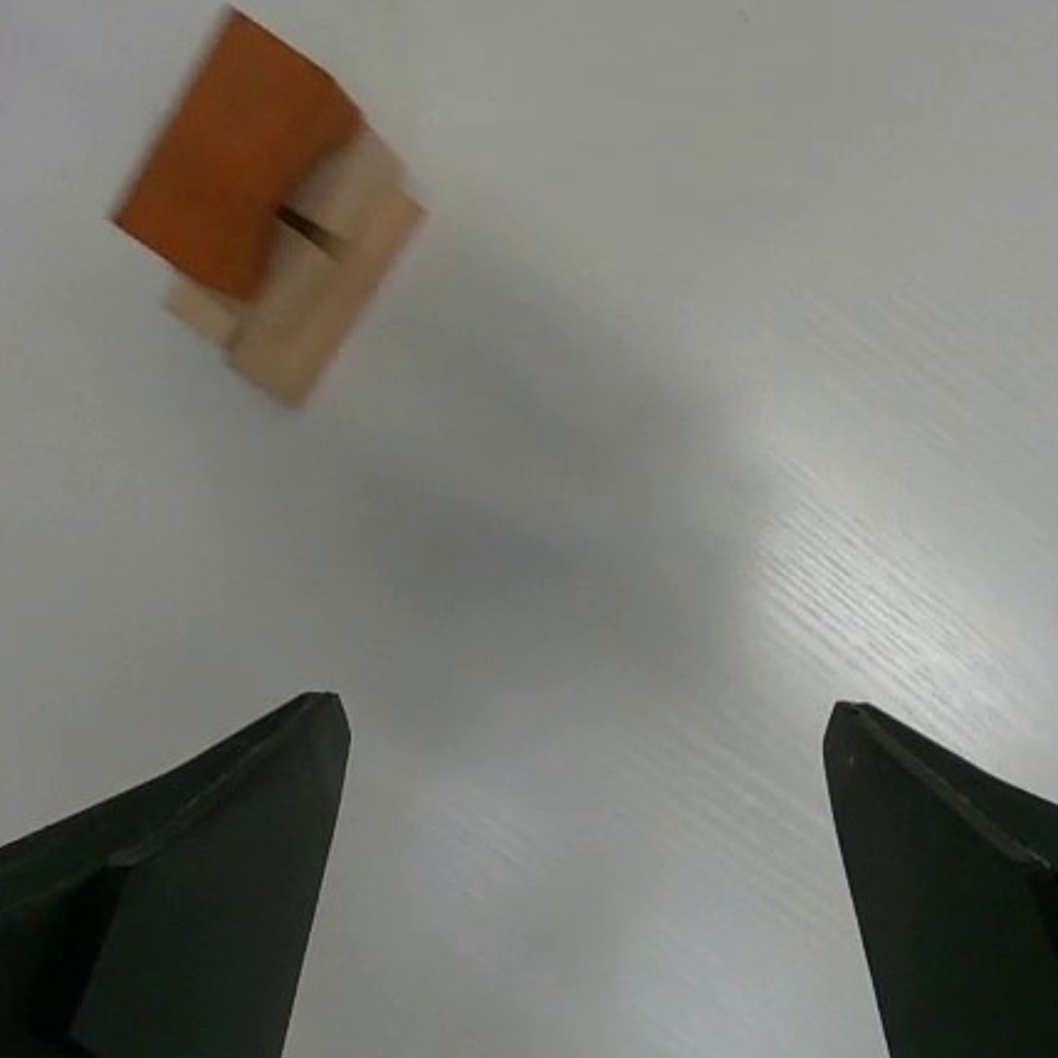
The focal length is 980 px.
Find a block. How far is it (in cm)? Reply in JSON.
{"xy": [260, 112], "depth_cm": 23.1}
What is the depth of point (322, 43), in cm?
29.8
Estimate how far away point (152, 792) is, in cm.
10.4
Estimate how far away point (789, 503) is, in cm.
30.5
